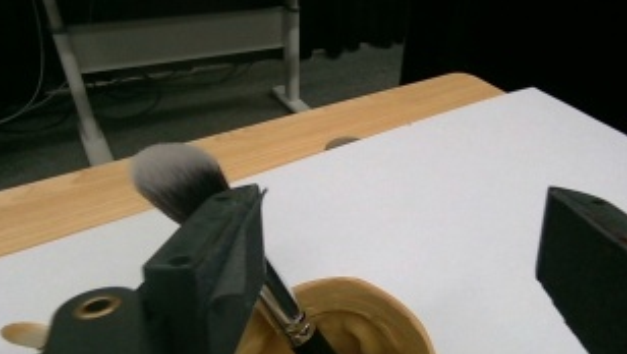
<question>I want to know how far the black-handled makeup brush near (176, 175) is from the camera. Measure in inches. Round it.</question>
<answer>5 in</answer>
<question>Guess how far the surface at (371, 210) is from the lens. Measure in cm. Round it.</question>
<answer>32 cm</answer>
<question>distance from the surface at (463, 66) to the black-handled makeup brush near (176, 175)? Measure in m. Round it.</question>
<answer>1.35 m</answer>
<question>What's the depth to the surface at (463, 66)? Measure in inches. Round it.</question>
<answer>53 in</answer>
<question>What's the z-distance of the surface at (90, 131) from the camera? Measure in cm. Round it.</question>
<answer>152 cm</answer>
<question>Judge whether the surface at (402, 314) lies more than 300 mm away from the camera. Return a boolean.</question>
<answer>false</answer>
